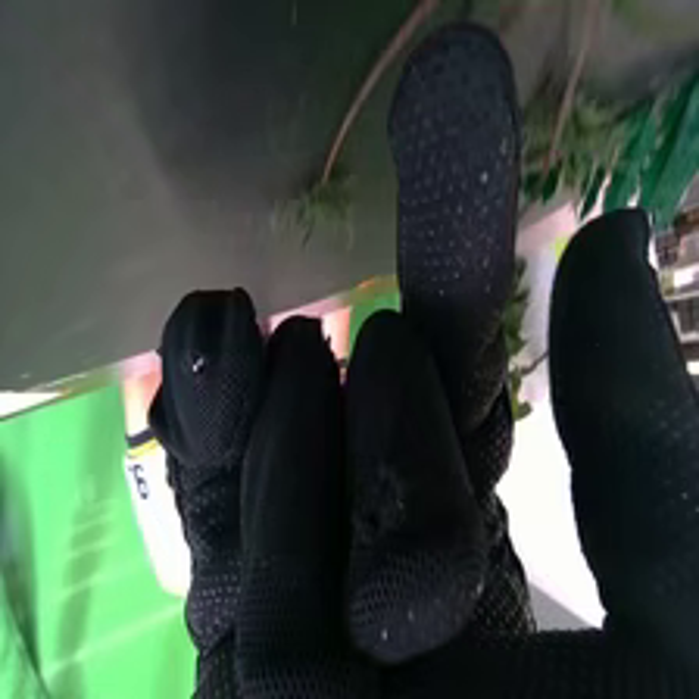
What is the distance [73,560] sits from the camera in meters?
1.137

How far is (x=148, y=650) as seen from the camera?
1.188 m

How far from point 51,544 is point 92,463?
0.175 meters

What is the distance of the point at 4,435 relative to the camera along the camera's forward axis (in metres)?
1.099

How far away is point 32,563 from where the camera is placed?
1.104 m

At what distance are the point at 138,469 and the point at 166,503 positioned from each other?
68mm

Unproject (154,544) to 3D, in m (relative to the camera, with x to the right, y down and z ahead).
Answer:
(-0.413, 0.231, 0.727)

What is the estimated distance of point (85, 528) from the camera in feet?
3.777

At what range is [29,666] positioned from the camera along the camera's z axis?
3.575ft

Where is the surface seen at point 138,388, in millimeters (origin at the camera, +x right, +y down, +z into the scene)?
(-413, 45, 675)

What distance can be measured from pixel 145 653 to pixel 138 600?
0.339ft

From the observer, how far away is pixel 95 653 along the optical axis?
44.99 inches

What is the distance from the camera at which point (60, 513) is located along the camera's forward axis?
113.3cm

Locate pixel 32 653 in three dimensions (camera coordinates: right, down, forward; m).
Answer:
(-0.999, 0.538, 1.094)

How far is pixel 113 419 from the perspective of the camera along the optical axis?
1.192 meters
